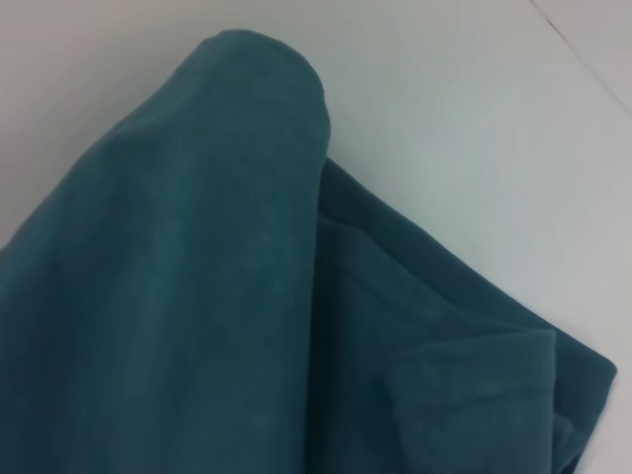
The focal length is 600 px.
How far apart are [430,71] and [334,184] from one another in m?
0.087

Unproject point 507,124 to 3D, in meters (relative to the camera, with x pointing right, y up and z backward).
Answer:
(0.092, 0.057, -0.300)

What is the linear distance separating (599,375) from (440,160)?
11.8 centimetres

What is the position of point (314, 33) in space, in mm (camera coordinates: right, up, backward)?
(-4, 98, -288)

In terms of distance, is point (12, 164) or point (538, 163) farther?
point (538, 163)

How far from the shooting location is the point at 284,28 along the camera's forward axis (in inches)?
11.19

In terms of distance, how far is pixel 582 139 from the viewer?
1.016 feet

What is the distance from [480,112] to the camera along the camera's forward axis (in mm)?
299

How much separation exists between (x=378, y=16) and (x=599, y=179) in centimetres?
13.8

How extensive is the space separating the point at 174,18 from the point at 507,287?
19.1 centimetres

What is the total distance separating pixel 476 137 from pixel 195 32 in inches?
5.54

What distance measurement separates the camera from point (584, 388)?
26.0cm

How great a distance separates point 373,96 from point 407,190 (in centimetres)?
5.0

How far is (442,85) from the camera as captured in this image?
29.8cm

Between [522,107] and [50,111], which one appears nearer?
[50,111]

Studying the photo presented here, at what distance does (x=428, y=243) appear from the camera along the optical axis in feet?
0.855

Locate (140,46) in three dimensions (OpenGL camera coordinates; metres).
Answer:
(-0.078, 0.083, -0.260)

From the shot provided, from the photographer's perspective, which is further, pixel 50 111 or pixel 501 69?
pixel 501 69

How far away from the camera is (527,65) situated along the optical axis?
0.318 metres

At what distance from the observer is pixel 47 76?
24.4 centimetres

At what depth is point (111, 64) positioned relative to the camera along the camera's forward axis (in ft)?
0.832
